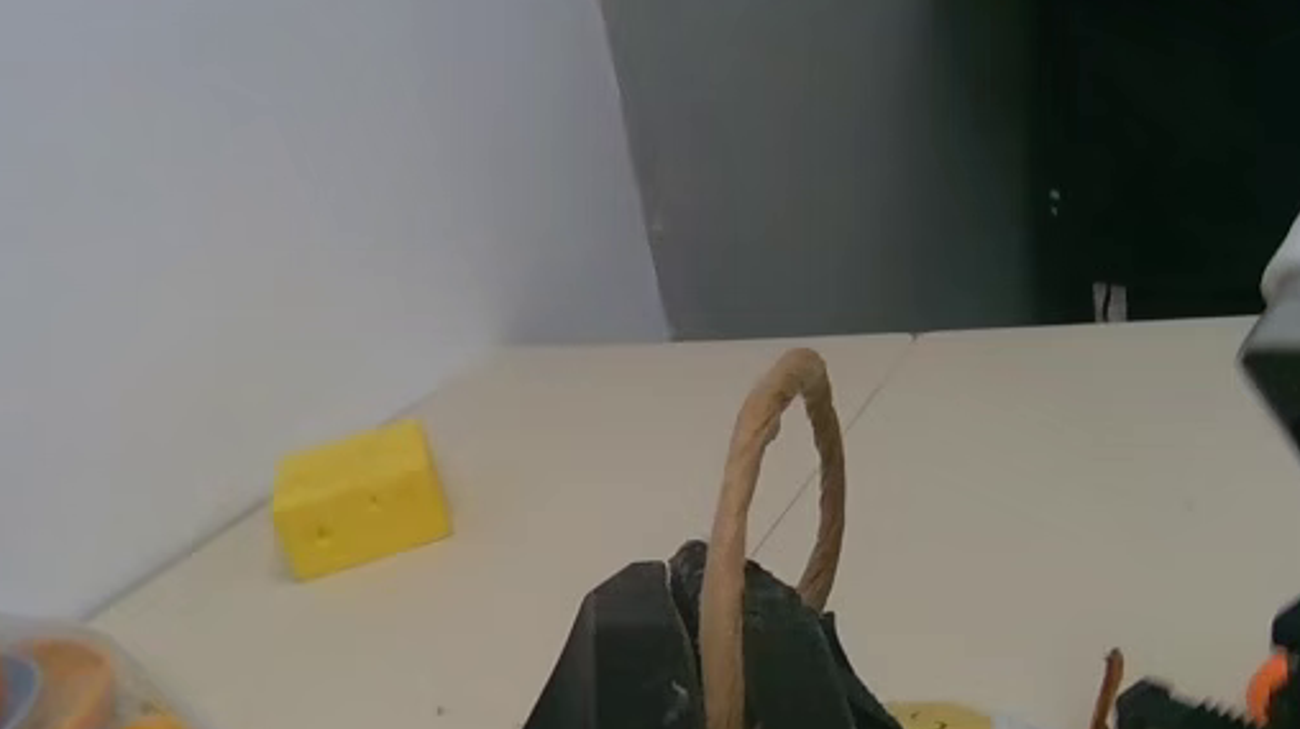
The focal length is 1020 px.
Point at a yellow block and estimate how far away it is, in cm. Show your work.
Location: (354, 500)
Edge pixels: (274, 524), (436, 476)
Apparent size = sqrt((436 - 274)^2 + (524 - 476)^2) = 169 px
True size: about 9.9 cm
Distance = focal length * true size / apparent size = 1020 * 9.9 / 169 = 59.8 cm
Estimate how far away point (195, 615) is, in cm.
59.9
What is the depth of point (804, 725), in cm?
6.5
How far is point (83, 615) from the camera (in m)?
0.642
